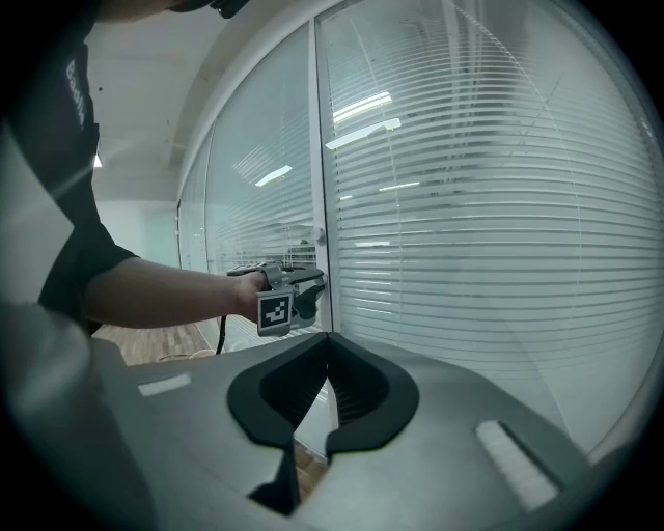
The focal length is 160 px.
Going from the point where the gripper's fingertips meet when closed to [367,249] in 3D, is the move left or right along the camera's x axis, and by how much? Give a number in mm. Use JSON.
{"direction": "right", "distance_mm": 67}

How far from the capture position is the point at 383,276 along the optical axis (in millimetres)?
256

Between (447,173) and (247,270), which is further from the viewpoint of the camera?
(247,270)

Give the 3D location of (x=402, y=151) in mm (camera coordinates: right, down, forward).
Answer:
(112, -180, 213)

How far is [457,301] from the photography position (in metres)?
0.198

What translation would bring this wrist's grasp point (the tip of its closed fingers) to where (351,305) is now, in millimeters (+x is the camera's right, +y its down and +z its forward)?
(42, 29, 187)

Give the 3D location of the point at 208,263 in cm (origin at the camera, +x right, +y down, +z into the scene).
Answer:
(-67.7, 0.7, 72.0)

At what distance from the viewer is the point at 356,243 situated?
27.5 centimetres

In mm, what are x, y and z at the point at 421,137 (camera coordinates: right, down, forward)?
(142, -201, 192)

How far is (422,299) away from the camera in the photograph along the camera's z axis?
0.225m

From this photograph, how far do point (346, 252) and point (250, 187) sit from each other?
39.4 centimetres

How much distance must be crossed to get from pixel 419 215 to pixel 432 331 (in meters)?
0.187

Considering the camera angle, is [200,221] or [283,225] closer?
[283,225]

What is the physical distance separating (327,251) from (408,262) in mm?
150

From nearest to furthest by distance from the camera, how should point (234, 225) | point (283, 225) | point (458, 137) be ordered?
point (458, 137), point (283, 225), point (234, 225)

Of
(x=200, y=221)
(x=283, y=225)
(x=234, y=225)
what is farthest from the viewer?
(x=200, y=221)

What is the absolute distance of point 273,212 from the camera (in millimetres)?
390

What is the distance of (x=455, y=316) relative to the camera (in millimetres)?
199

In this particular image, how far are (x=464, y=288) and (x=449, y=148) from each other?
0.700 ft

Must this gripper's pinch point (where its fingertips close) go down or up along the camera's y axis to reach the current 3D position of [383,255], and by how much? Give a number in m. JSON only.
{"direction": "up", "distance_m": 0.065}

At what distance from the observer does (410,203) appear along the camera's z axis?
0.220 meters

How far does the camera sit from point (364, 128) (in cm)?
23.5

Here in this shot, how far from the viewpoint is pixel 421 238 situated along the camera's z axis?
0.716 ft

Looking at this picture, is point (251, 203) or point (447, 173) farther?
point (251, 203)

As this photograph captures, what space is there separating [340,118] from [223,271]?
2.243 ft

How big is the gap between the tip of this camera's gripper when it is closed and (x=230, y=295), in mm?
175

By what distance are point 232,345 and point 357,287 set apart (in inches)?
30.31
